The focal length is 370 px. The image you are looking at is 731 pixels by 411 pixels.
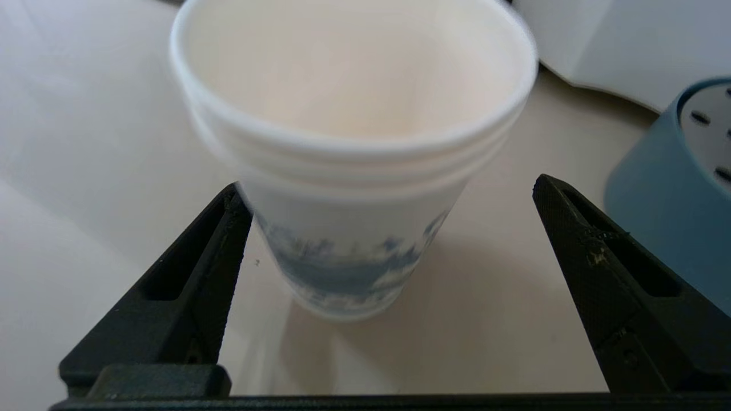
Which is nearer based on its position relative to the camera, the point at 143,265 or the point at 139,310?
the point at 139,310

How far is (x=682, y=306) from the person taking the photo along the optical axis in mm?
74

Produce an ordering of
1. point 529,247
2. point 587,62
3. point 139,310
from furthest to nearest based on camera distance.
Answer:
1. point 587,62
2. point 529,247
3. point 139,310

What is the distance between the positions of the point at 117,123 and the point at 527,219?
0.745 feet

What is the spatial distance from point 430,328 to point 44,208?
0.180m

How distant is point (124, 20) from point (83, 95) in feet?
0.314

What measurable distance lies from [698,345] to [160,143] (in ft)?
0.738

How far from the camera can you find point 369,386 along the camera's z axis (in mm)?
131

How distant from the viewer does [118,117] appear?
211 millimetres

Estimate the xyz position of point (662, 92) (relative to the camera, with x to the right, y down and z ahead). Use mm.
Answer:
(158, -61, 198)

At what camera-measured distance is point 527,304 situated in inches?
6.02

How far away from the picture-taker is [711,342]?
6.7 cm

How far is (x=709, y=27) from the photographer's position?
0.173 m

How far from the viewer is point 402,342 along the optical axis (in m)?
0.141

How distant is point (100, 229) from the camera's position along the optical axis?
0.164 meters

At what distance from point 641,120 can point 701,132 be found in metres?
0.086

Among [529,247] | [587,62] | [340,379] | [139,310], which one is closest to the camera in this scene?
[139,310]

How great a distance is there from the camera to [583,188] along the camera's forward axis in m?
0.196

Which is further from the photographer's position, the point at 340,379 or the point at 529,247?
the point at 529,247

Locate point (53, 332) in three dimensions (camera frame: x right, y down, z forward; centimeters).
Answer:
(-11.5, 4.7, 13.5)

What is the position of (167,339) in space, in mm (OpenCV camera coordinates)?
(-35, 24, 65)

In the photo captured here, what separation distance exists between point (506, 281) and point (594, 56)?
0.144 m

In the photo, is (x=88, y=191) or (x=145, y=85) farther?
(x=145, y=85)
